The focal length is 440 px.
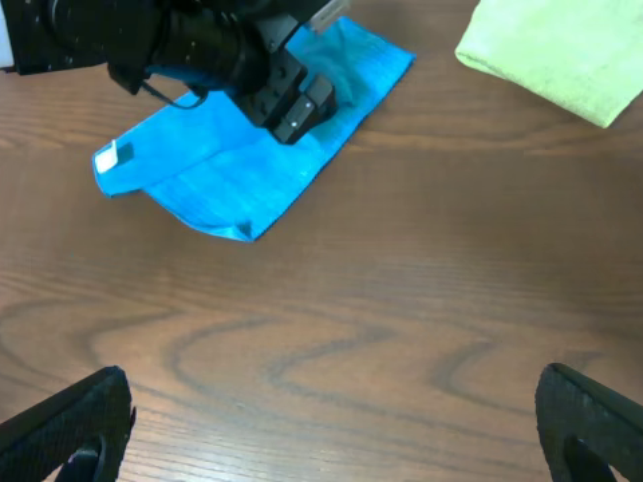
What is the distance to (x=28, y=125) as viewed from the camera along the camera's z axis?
0.546 m

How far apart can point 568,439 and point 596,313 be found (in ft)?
1.036

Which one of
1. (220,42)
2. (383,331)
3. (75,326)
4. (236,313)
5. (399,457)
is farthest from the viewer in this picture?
(75,326)

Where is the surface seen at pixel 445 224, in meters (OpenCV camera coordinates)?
(0.113, -0.015, 0.394)

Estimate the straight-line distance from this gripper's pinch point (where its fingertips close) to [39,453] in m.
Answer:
0.053

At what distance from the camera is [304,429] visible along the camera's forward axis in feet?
1.151

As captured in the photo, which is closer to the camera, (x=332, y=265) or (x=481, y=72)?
(x=332, y=265)

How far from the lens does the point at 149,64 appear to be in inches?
10.71

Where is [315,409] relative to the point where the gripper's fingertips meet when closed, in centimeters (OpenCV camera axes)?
(-0.6, 10.3, 26.0)

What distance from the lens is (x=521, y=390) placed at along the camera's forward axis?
0.331 metres

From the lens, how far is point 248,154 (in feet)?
1.510

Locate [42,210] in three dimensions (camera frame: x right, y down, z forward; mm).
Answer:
(-314, -34, 489)

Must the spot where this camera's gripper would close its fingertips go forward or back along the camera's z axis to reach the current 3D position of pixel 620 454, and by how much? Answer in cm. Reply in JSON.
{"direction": "back", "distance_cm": 3.0}

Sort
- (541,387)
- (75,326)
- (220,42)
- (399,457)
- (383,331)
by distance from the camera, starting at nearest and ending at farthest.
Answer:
(541,387), (220,42), (399,457), (383,331), (75,326)

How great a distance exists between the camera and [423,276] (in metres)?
0.379

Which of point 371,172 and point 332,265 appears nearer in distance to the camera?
point 332,265

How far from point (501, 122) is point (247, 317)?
309 mm

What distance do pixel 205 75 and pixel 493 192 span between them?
0.875 ft

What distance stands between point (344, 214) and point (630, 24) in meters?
0.349

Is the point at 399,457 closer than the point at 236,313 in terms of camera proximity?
Yes

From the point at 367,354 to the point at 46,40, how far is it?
301 mm

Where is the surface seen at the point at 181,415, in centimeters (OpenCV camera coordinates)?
(-12.0, 15.0, 37.3)

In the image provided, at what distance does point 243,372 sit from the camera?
0.377 meters

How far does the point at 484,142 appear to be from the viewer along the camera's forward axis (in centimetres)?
41.8

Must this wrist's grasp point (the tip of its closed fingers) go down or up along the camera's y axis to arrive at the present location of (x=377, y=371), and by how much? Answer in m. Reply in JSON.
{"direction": "down", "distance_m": 0.073}

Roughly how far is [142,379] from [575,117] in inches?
18.60

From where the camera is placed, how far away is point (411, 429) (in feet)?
1.102
